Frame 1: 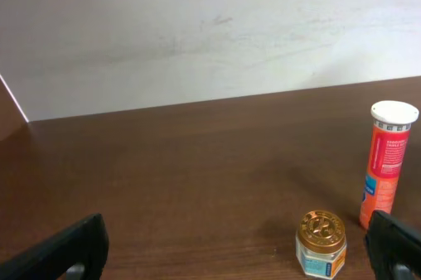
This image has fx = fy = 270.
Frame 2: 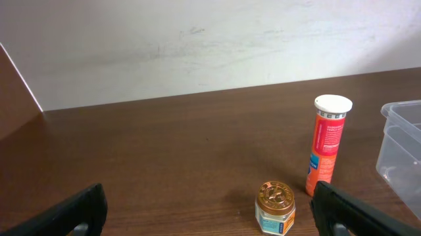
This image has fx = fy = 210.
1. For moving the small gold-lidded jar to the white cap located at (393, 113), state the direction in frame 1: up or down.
up
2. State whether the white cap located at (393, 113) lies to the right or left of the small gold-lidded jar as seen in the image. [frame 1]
right
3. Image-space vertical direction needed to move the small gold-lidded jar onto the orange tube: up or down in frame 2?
up
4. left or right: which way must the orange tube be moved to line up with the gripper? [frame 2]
left
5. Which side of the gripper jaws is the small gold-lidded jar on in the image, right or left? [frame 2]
right
